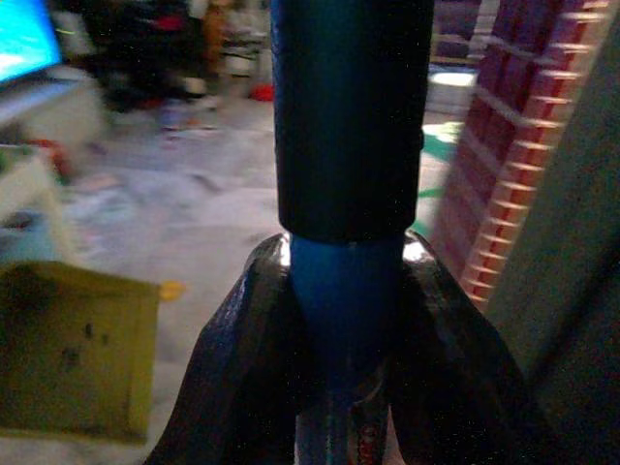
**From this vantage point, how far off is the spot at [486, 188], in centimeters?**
Its depth is about 38.5 centimeters.

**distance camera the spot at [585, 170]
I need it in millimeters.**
I'd estimate 316 millimeters.

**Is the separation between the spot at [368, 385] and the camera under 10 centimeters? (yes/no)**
yes

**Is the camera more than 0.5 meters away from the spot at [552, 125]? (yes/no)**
no

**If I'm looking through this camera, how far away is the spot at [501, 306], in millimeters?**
419 millimeters.

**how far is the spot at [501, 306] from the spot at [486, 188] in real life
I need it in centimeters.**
Somewhere around 13.1 centimeters.

